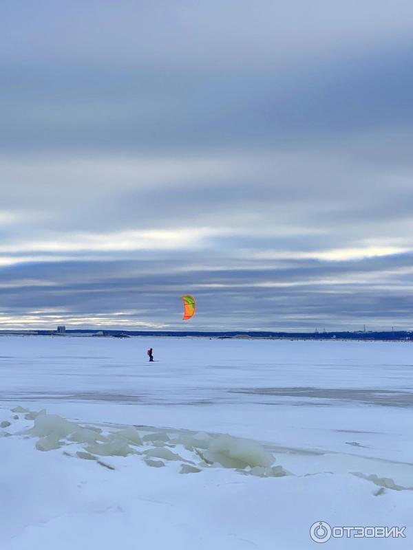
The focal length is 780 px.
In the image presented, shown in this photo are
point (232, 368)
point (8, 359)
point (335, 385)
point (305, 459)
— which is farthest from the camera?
point (8, 359)

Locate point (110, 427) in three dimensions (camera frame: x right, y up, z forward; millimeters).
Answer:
(-2083, -3307, 17000)

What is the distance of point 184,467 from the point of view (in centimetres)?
1102

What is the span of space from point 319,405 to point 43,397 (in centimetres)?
847

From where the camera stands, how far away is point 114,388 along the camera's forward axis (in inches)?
1119

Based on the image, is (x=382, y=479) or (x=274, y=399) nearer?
(x=382, y=479)

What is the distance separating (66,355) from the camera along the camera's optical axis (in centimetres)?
7144

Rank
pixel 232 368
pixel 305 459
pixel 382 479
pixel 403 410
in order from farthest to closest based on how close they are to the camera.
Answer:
pixel 232 368, pixel 403 410, pixel 305 459, pixel 382 479

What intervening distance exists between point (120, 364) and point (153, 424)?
35.8m

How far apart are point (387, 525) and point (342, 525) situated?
514mm

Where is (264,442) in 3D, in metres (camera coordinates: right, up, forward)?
(1.13, -3.25, 15.19)

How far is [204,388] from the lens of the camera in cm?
2895

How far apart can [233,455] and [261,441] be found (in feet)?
12.3

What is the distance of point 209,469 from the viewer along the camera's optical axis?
11.0 meters

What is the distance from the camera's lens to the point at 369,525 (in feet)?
27.9

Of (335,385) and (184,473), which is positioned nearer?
(184,473)

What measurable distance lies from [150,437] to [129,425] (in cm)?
385

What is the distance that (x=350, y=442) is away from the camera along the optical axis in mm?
15336

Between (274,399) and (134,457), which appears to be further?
(274,399)

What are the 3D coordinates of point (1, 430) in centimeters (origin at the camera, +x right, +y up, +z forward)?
(-382, -290, 1463)

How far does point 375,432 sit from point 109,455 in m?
7.20

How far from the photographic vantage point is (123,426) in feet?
56.9

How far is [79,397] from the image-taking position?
24484 mm
